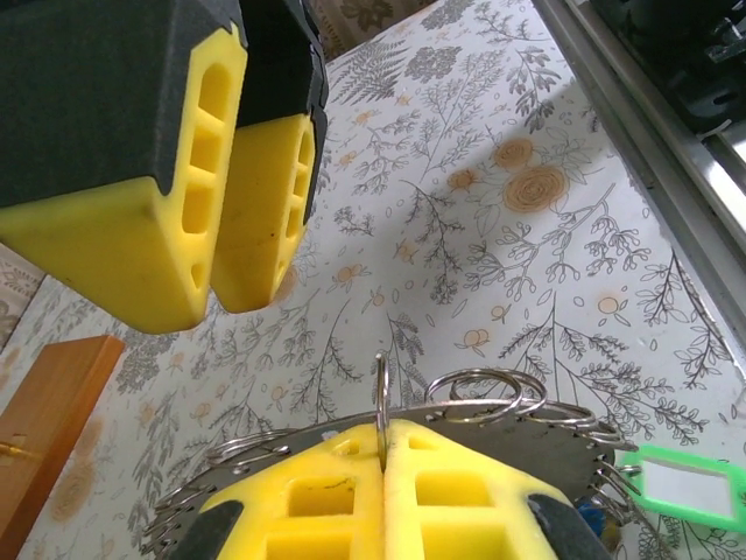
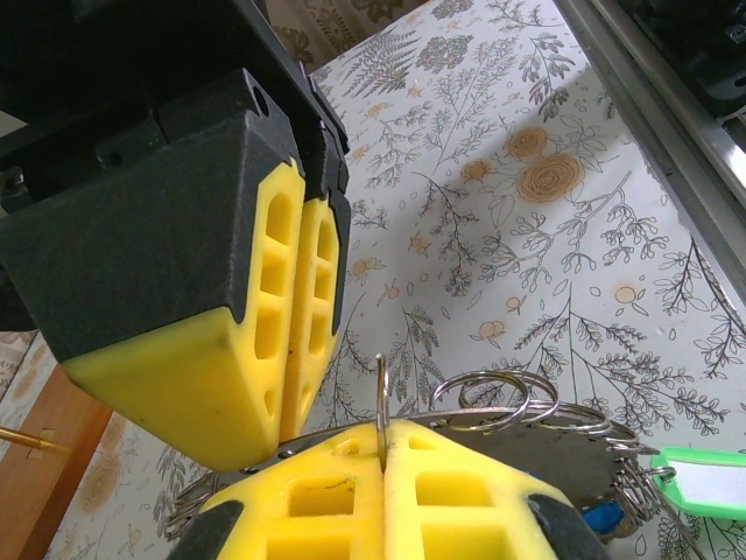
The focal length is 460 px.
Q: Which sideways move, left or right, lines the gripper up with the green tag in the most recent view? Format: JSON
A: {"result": "right"}
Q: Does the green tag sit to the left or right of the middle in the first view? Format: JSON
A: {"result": "right"}
